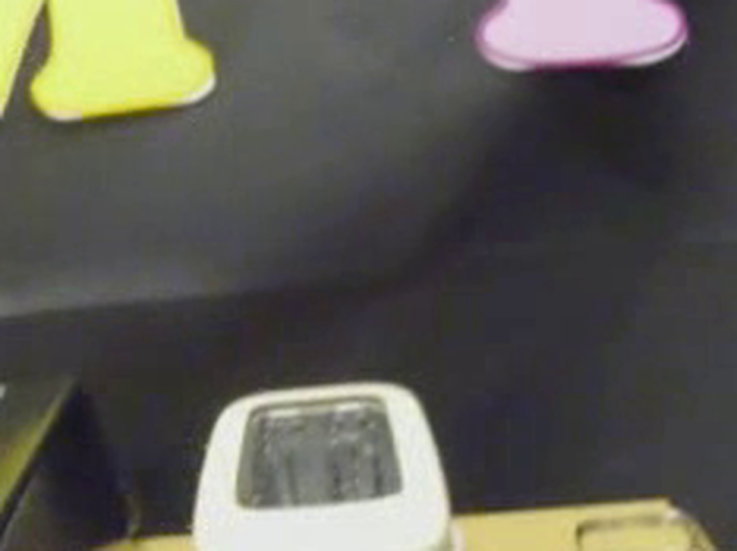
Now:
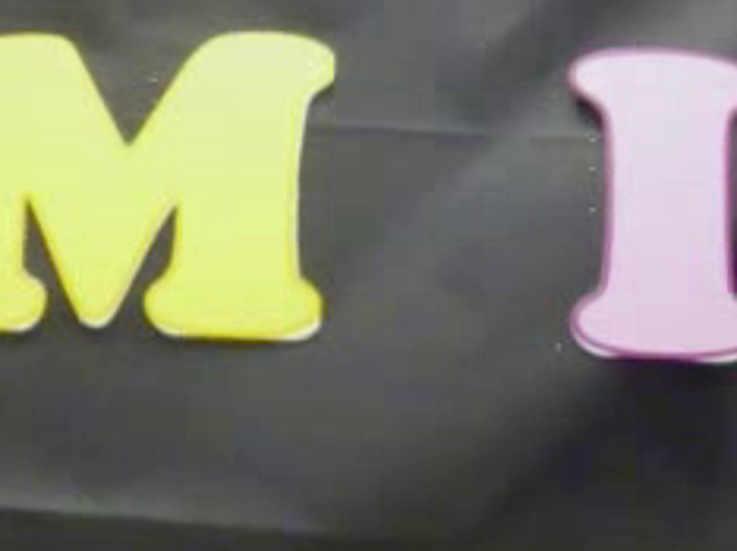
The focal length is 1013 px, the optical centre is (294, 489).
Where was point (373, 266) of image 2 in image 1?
[260, 18]
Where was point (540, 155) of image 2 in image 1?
out of view
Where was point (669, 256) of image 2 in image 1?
out of view
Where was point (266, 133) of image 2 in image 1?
out of view
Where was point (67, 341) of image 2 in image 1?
out of view
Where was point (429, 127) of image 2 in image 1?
out of view
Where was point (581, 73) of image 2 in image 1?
out of view
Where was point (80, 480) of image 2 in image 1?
out of view
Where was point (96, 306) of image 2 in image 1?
out of view
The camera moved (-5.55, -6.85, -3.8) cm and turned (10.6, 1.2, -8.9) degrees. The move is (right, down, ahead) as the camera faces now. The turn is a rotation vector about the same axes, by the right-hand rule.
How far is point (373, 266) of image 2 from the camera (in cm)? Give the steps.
Same point in image 1: (260, 18)
Lens distortion: too large to triangulate
Depth ≈ 81.8 cm
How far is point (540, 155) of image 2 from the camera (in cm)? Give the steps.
Same point in image 1: out of view, so can't triangulate
Depth ≈ 79.2 cm
